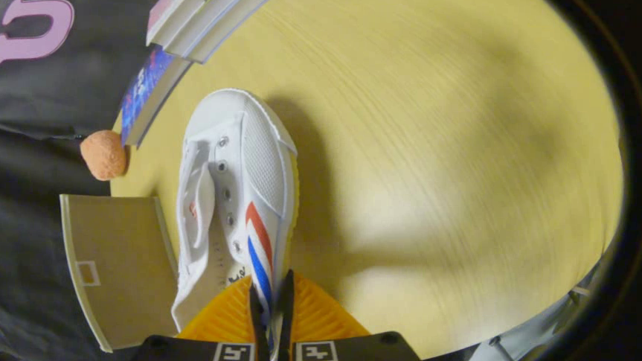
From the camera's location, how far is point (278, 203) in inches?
5.03

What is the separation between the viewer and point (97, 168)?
0.405 metres

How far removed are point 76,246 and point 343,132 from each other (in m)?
0.352

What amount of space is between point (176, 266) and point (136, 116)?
344 mm

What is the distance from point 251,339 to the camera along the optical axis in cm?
7.1

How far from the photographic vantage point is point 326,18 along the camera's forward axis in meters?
0.203

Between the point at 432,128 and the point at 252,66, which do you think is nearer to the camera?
the point at 432,128

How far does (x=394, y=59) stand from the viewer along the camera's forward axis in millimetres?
172

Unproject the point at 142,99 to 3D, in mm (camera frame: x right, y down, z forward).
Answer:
(-338, -189, 358)

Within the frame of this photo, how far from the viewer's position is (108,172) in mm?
421

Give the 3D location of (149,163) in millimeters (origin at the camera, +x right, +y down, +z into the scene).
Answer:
(-337, -42, 397)

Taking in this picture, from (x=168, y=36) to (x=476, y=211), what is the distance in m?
0.429

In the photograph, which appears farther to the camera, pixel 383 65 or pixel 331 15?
pixel 331 15

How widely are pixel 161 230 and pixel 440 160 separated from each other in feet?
1.265

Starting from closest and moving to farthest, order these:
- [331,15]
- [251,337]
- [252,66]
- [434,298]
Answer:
[251,337]
[434,298]
[331,15]
[252,66]

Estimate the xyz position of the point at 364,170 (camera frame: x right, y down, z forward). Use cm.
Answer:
(3.4, -0.9, 18.8)

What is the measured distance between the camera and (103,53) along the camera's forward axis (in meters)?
0.426

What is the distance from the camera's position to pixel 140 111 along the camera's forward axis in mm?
358

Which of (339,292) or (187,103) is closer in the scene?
(339,292)

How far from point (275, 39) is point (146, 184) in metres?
0.399

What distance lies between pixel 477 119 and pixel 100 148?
27.46 inches

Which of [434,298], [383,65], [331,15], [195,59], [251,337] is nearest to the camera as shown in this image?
[251,337]

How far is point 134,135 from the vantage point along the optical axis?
401 millimetres
